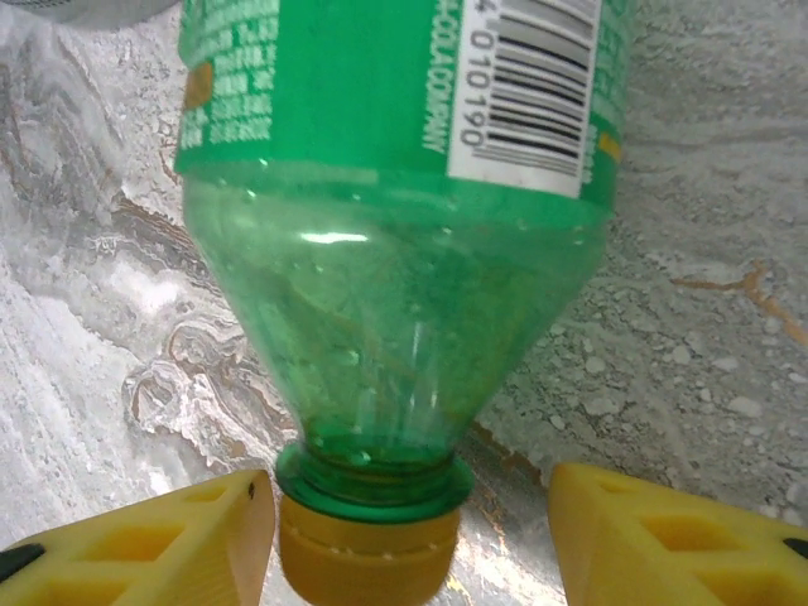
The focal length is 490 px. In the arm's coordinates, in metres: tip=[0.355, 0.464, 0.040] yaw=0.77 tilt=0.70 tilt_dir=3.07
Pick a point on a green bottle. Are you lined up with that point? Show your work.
Green bottle: pixel (397, 167)
Where the gripper would land, going straight down: (411, 490)
Gap right in the picture ≈ 0.021 m (as if seen from straight overhead; perspective puts the point's pixel left of the landing spot)
Gap up in the picture ≈ 0.046 m
Picture right, in the arm's axes = (cos(yaw), sin(yaw)) = (cos(0.77), sin(0.77)) = (0.718, 0.696)
Picture up, in the arm's axes = (-sin(yaw), cos(yaw)) = (-0.696, 0.718)
Move = gap right × picture right + gap up × picture up = 0.021 × (0.718, 0.696) + 0.046 × (-0.696, 0.718) = (-0.017, 0.048) m
Goal = tip + move = (0.355, 0.464) + (-0.017, 0.048) = (0.338, 0.512) m
Distance to move = √((-0.017)² + 0.048²) = 0.051 m
Lined up (within 0.02 m)? 0.051 ≥ 0.02, so no
